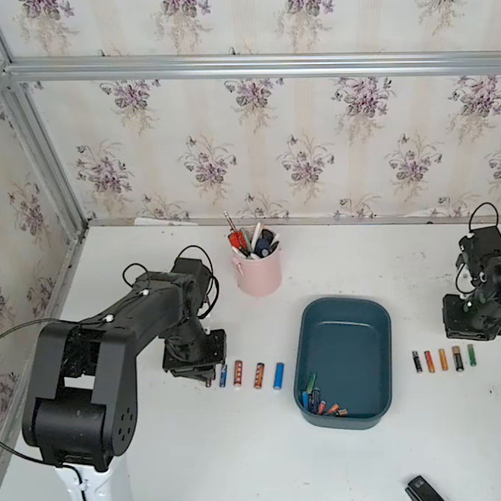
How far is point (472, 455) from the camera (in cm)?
89.9
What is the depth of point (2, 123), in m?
0.993
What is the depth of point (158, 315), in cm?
66.1
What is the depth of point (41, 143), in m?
1.070
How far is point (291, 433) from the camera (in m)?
0.913
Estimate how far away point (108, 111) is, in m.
1.052
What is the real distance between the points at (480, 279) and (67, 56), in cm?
80.9
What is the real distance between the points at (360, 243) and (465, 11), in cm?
52.5
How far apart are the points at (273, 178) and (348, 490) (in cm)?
65.9
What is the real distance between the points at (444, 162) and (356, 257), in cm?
28.4
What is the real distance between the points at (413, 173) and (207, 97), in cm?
46.7
